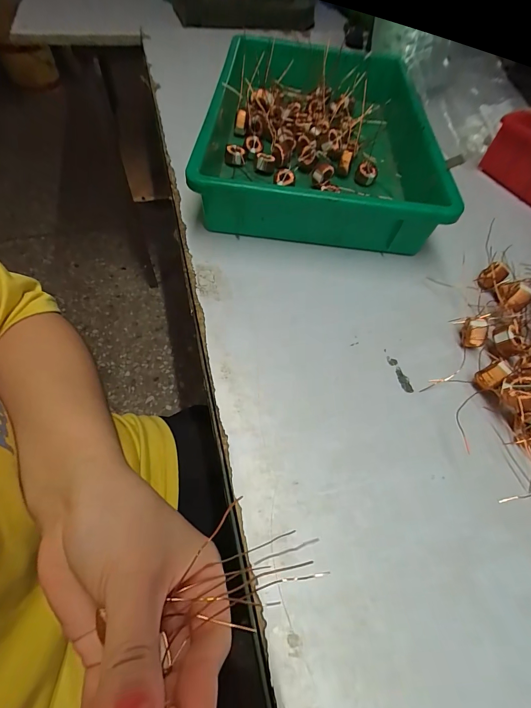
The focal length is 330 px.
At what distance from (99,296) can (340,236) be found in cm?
112.6

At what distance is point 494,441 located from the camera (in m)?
0.248

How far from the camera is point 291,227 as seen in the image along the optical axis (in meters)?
0.320

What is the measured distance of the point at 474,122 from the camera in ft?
1.480

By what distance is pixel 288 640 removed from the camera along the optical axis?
0.567 feet

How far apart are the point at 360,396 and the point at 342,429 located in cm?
3.2

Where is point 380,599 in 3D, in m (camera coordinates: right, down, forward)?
(0.064, 0.138, 0.185)

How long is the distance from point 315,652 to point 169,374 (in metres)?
0.925

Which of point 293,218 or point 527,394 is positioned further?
point 293,218

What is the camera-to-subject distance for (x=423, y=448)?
236 millimetres

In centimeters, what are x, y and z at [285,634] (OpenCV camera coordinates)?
(1.1, 14.8, 17.4)

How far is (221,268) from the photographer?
0.311 m

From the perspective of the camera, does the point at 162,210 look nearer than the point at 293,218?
No

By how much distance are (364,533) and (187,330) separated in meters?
1.037

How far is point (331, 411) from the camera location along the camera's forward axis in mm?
243

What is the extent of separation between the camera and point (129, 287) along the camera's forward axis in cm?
118.8

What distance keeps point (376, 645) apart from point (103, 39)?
933mm

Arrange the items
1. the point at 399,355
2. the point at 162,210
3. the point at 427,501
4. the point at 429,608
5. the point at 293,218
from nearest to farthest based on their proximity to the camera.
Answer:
the point at 429,608
the point at 427,501
the point at 399,355
the point at 293,218
the point at 162,210

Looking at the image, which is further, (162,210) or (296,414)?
(162,210)

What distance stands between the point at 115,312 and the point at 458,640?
1.188 m

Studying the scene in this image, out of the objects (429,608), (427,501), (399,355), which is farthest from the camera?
(399,355)

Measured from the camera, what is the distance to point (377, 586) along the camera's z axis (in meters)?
0.189

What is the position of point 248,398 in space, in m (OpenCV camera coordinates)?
(-0.012, 0.033, 0.242)
